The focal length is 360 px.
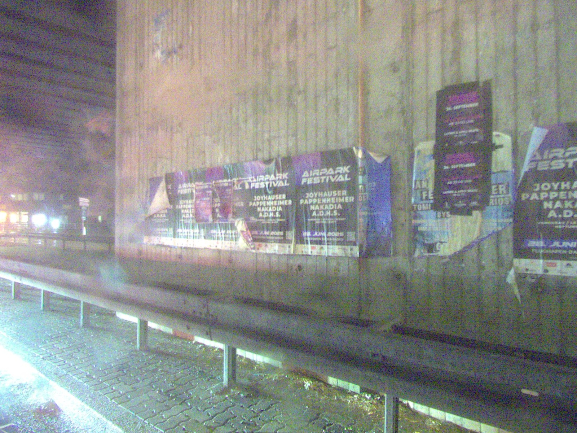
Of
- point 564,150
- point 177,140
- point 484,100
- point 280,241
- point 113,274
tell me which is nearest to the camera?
point 564,150

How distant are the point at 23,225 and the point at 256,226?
66109 mm

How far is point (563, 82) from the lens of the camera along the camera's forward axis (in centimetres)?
213

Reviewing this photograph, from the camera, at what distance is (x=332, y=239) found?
9.64 ft

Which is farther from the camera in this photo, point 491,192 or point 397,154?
point 397,154

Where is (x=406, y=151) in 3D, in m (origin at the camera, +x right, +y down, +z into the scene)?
(0.84, -0.45, 2.65)

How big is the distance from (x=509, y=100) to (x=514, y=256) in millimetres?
917

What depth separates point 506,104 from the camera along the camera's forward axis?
2.25 metres

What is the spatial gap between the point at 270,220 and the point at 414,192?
50.2 inches

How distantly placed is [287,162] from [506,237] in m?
1.70

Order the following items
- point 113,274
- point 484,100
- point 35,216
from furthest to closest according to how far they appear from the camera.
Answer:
1. point 35,216
2. point 113,274
3. point 484,100

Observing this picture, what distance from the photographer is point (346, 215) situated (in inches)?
113

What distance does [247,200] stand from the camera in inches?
136

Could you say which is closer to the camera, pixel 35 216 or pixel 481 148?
pixel 481 148

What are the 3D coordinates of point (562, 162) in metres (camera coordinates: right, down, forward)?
(1.50, -0.29, 2.10)

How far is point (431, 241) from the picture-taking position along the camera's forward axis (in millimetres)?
2504

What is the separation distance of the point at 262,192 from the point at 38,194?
64.1 m

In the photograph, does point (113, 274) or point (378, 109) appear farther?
point (113, 274)

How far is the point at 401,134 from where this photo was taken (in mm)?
2665

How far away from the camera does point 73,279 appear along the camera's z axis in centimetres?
810

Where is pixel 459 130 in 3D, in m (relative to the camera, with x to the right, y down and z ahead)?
(1.10, -0.54, 2.42)

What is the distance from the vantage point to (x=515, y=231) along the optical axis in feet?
7.33

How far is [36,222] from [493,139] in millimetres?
73746
